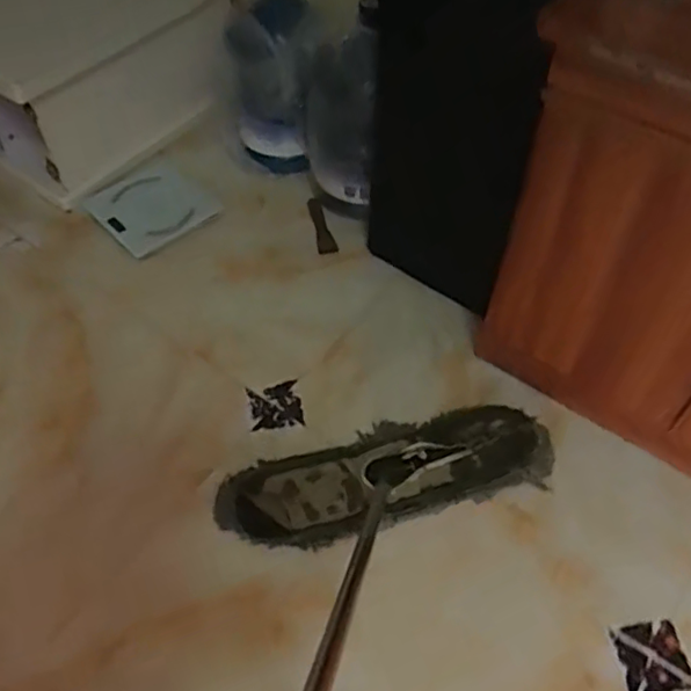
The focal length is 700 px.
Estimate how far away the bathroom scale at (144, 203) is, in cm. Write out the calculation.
Edge pixels: (84, 205), (221, 209)
Physical span ≈ 33.5 cm
Span in pixels = √((221 − 84)² + (209 − 205)²) = 137 px
Distance from the camera = focal length × physical span / span in pixels = 700 × 33.5 / 137 = 171.2 cm
